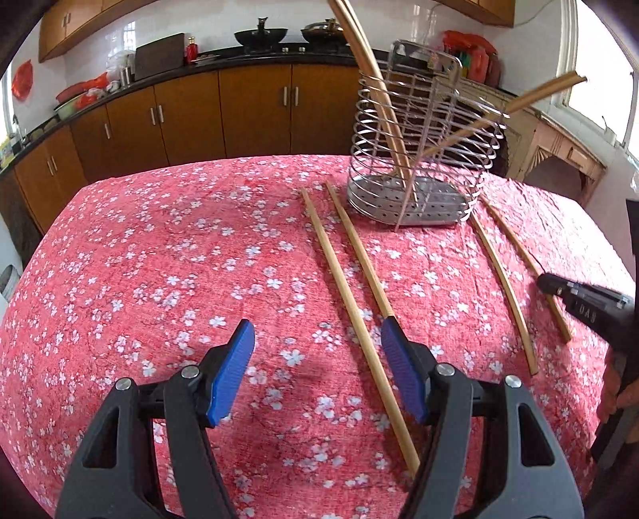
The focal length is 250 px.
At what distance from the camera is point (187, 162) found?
48.44 inches

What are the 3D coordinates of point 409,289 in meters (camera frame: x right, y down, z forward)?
(0.066, 0.022, 0.172)

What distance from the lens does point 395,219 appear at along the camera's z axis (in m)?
0.214

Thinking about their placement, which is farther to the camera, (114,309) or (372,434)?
(114,309)

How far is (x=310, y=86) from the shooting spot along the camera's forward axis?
1024mm

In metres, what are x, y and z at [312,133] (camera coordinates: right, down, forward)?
(-0.035, -0.690, 1.228)

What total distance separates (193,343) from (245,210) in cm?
13.5

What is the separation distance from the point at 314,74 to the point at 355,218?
1.161 m

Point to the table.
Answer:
(120, 259)

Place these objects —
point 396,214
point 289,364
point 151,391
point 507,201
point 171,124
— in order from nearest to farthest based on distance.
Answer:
point 151,391, point 289,364, point 396,214, point 507,201, point 171,124

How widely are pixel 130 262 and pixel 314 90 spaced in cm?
123.4

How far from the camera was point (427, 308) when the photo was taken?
161mm

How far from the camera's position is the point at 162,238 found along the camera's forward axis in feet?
0.628

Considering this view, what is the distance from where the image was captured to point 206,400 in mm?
62

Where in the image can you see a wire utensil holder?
[419, 159]

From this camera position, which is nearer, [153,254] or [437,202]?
[153,254]

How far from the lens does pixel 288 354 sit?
134 mm

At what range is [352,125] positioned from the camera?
1215 mm

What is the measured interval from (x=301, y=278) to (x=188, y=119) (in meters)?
1.348
